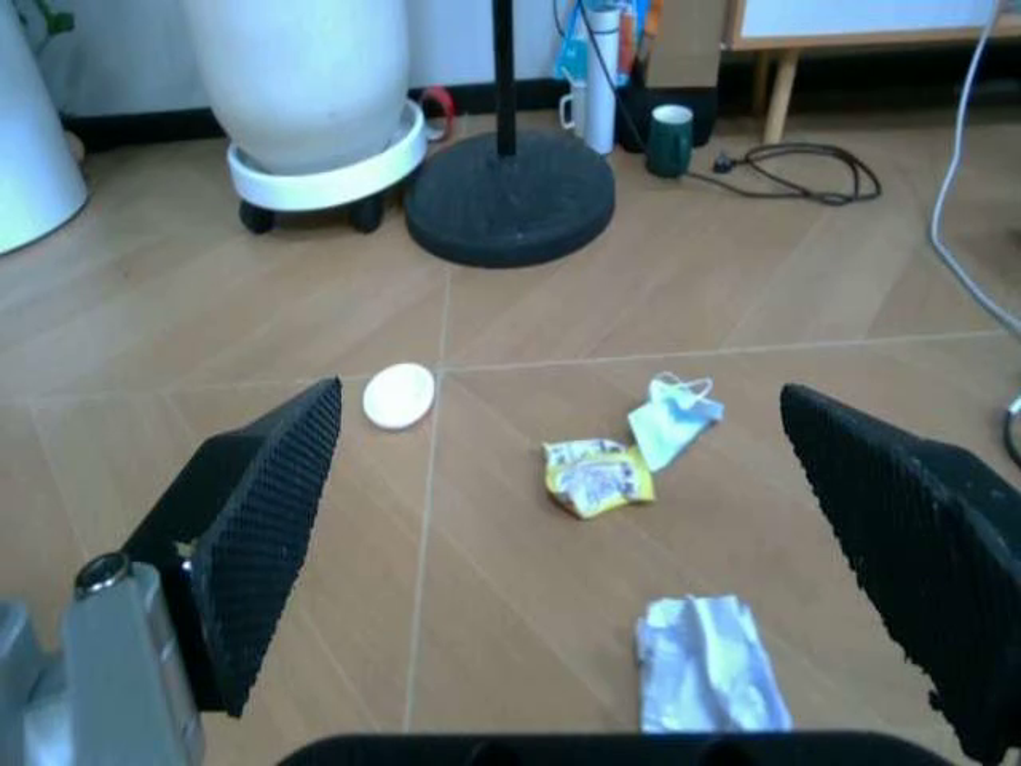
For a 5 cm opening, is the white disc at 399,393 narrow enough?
no
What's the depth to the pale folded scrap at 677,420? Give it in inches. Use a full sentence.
The estimated depth of the pale folded scrap at 677,420 from the camera is 23.6 in.
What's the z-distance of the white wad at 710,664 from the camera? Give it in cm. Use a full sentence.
The white wad at 710,664 appears at a camera distance of 37.0 cm.
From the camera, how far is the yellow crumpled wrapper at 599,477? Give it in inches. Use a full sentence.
Measured from the camera, the yellow crumpled wrapper at 599,477 is 22.5 in away.
